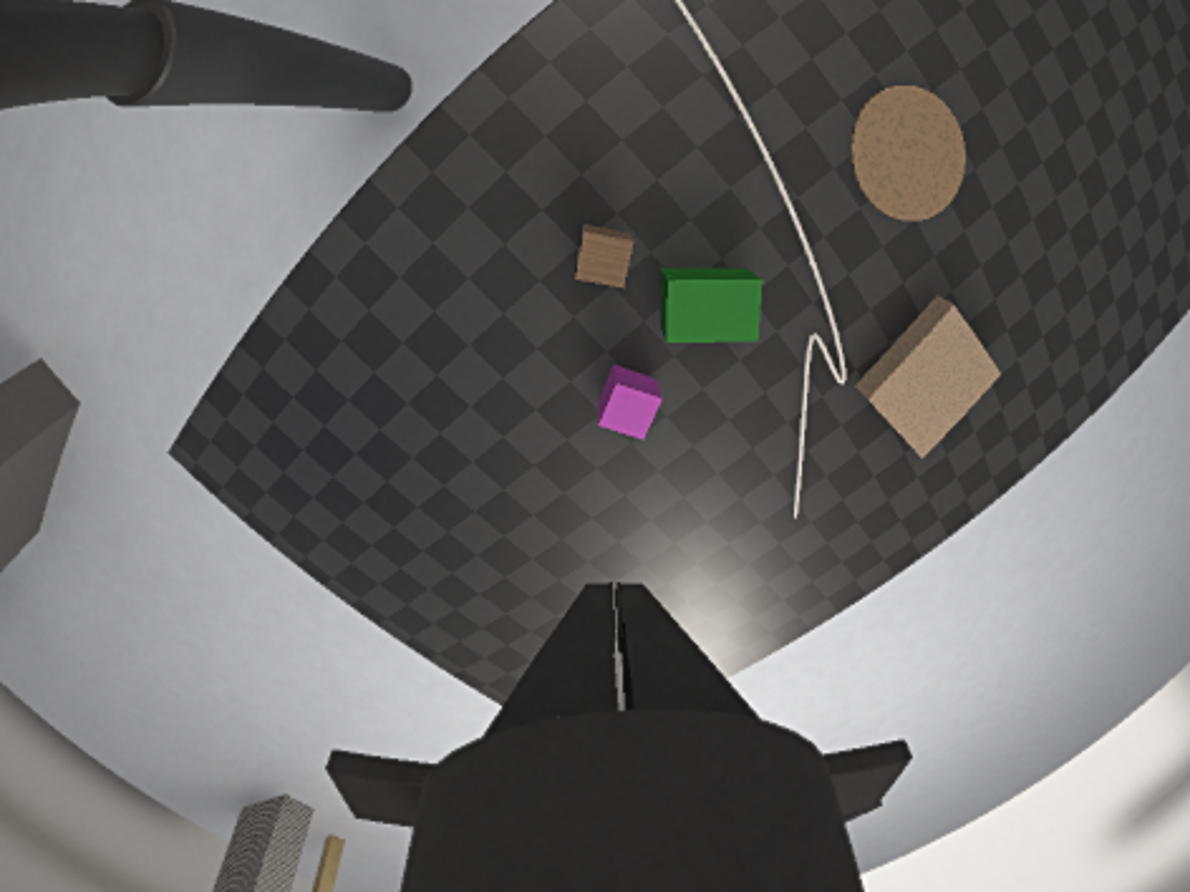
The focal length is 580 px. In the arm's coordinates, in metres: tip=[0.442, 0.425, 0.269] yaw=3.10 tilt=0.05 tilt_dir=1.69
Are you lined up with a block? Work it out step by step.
Block: at (709, 306)
Going straight down, the gripper lands at: (592, 311)
Error right in the picture ≈ 0.075 m
Error up in the picture ≈ 0.015 m
Picture right, in the arm's axes = (cos(yaw), sin(yaw)) = (cos(3.10), sin(3.10)) = (-0.999, 0.042)
Picture up, in the arm's axes = (-sin(yaw), cos(yaw)) = (-0.042, -0.999)
Move = error right · picture right + error up · picture up = 0.075 · (-0.999, 0.042) + 0.015 · (-0.042, -0.999) = (-0.076, -0.012) m
New position = tip + move = (0.442, 0.425) + (-0.076, -0.012) = (0.366, 0.413) m
Distance to move = √((-0.076)² + (-0.012)²) = 0.077 m
Lined up (within 0.02 m)? 0.077 ≥ 0.02, so no
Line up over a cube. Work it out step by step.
Cube: at (603, 255)
Going straight down, the gripper lands at: (592, 311)
Error right in the picture ≈ 0.006 m
Error up in the picture ≈ 0.047 m
Picture right, in the arm's axes = (cos(yaw), sin(yaw)) = (cos(3.10), sin(3.10)) = (-0.999, 0.042)
Picture up, in the arm's axes = (-sin(yaw), cos(yaw)) = (-0.042, -0.999)
Move = error right · picture right + error up · picture up = 0.006 · (-0.999, 0.042) + 0.047 · (-0.042, -0.999) = (-0.008, -0.047) m
New position = tip + move = (0.442, 0.425) + (-0.008, -0.047) = (0.434, 0.378) m
Distance to move = √((-0.008)² + (-0.047)²) = 0.048 m
Lined up to begin with (within 0.02 m)? 0.048 ≥ 0.02, so no
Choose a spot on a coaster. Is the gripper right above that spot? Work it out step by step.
Coaster: at (908, 152)
Going straight down, the gripper lands at: (592, 311)
Error right in the picture ≈ 0.229 m
Error up in the picture ≈ 0.133 m
Picture right, in the arm's axes = (cos(yaw), sin(yaw)) = (cos(3.10), sin(3.10)) = (-0.999, 0.042)
Picture up, in the arm's axes = (-sin(yaw), cos(yaw)) = (-0.042, -0.999)
Move = error right · picture right + error up · picture up = 0.229 · (-0.999, 0.042) + 0.133 · (-0.042, -0.999) = (-0.234, -0.123) m
New position = tip + move = (0.442, 0.425) + (-0.234, -0.123) = (0.208, 0.302) m
Distance to move = √((-0.234)² + (-0.123)²) = 0.264 m
Lined up (within 0.02 m)? 0.264 ≥ 0.02, so no
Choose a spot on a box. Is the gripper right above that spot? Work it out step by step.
Box: at (929, 376)
Going straight down, the gripper lands at: (592, 311)
Error right in the picture ≈ 0.267 m
Error up in the picture ≈ -0.036 m
Picture right, in the arm's axes = (cos(yaw), sin(yaw)) = (cos(3.10), sin(3.10)) = (-0.999, 0.042)
Picture up, in the arm's axes = (-sin(yaw), cos(yaw)) = (-0.042, -0.999)
Move = error right · picture right + error up · picture up = 0.267 · (-0.999, 0.042) + (-0.036) · (-0.042, -0.999) = (-0.265, 0.047) m
New position = tip + move = (0.442, 0.425) + (-0.265, 0.047) = (0.177, 0.472) m
Distance to move = √((-0.265)² + 0.047²) = 0.269 m
Lined up (within 0.02 m)? 0.269 ≥ 0.02, so no
